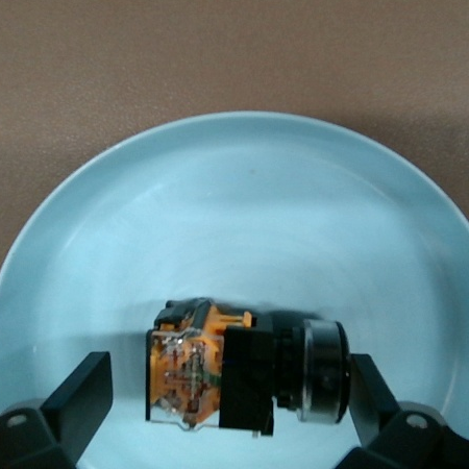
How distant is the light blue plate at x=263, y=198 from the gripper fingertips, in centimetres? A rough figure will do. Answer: 7
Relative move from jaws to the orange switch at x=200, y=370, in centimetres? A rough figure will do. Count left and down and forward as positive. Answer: (1, -2, -3)
